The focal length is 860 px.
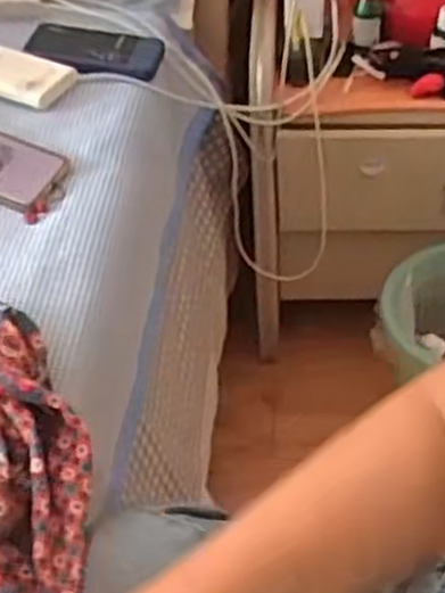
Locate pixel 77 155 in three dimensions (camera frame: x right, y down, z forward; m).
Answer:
(-0.138, -0.134, 0.864)

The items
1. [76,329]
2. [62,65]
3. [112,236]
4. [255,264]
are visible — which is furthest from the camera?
[255,264]

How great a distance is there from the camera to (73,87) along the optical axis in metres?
0.935

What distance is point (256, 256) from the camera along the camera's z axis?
117.6 cm

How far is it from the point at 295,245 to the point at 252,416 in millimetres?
252

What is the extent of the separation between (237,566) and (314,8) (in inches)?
35.03

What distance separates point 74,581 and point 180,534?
7.1 cm

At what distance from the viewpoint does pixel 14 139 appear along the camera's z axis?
0.867 meters

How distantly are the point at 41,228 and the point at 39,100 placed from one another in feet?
0.589

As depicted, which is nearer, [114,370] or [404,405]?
[404,405]

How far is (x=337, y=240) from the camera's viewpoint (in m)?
1.168

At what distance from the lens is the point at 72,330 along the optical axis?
2.360 feet

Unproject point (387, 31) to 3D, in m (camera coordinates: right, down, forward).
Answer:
(0.219, -0.346, 1.166)

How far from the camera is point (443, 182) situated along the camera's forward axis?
1.108m

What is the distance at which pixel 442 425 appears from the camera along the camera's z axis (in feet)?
1.394

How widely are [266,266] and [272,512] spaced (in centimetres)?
79.0

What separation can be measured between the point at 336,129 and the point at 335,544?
73.9 centimetres

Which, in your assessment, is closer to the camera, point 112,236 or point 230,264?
point 112,236

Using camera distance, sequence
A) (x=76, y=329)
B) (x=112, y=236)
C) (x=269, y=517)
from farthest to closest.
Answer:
(x=112, y=236) → (x=76, y=329) → (x=269, y=517)

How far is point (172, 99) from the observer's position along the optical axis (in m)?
0.975

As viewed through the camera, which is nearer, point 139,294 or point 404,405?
point 404,405

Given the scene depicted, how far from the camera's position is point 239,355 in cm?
129.9

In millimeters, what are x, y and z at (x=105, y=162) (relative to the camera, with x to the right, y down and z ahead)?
(-112, -128, 865)
